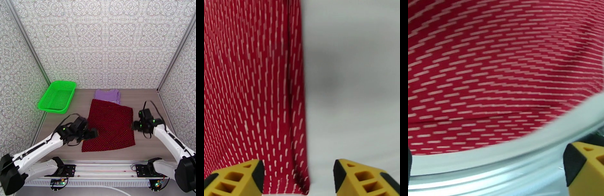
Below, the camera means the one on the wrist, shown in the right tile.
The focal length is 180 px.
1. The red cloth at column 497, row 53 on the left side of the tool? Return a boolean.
False
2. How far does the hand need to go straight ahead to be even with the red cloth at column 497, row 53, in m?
0.132 meters.
